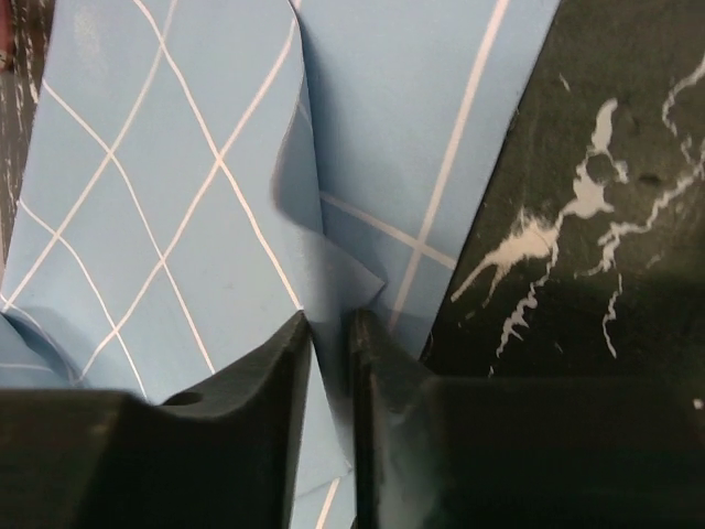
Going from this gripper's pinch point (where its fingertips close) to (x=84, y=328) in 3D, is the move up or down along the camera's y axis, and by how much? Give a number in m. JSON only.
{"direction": "down", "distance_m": 0.026}

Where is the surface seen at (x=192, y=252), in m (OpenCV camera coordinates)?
(-0.083, -0.008, 0.223)

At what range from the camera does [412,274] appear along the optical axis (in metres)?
0.14

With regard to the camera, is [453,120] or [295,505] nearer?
[295,505]

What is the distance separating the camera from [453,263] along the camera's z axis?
0.13 m

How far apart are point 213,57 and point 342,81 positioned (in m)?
0.08

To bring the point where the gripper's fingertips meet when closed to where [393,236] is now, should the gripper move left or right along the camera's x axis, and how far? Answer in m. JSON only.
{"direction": "right", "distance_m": 0.021}

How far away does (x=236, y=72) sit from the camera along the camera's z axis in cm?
18.4

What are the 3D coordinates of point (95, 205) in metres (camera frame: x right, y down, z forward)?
(-0.169, -0.041, 0.281)

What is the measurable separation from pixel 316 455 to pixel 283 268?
75mm

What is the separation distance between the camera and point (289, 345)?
0.346 feet

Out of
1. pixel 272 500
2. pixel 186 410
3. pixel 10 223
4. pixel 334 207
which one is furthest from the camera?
pixel 10 223

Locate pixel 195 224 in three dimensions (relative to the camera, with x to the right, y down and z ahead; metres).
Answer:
(-0.080, -0.022, 0.219)

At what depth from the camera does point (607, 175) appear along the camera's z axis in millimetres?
100

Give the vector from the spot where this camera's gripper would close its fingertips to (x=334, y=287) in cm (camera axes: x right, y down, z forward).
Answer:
(0.2, -1.1, -0.5)

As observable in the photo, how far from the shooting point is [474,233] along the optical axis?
123mm

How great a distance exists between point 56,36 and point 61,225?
11.8 centimetres

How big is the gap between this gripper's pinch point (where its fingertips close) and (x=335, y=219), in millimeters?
36

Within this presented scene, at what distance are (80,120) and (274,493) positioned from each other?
285 mm

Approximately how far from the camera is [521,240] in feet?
0.38

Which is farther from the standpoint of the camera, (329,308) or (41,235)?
(41,235)

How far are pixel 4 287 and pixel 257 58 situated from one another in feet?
0.94

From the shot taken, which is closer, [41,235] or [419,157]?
[419,157]

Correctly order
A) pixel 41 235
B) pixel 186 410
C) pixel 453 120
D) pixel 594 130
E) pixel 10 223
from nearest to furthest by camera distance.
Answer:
pixel 186 410
pixel 594 130
pixel 453 120
pixel 41 235
pixel 10 223

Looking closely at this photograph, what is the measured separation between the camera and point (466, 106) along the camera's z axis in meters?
0.12

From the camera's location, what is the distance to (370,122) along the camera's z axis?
142mm

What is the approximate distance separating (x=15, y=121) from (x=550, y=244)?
1.796 feet
